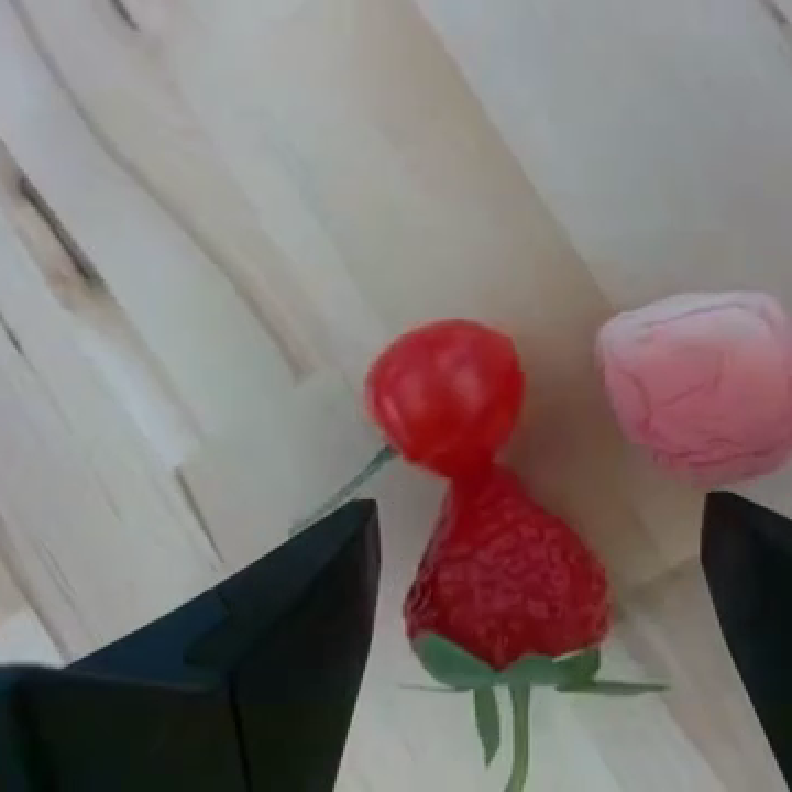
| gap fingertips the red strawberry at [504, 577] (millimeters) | 11 |
